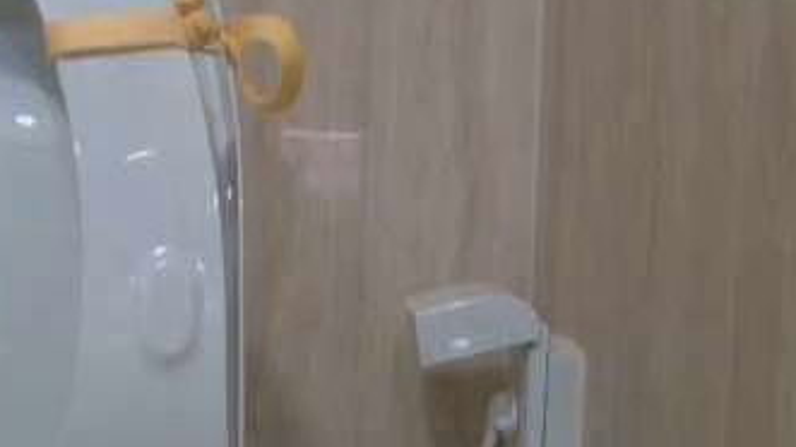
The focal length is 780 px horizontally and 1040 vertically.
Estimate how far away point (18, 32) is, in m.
0.505
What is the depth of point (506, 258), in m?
0.820
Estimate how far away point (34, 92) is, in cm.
50.4
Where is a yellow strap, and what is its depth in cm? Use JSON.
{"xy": [186, 27], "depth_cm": 45.7}
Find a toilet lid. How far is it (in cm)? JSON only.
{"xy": [15, 364], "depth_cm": 48.4}
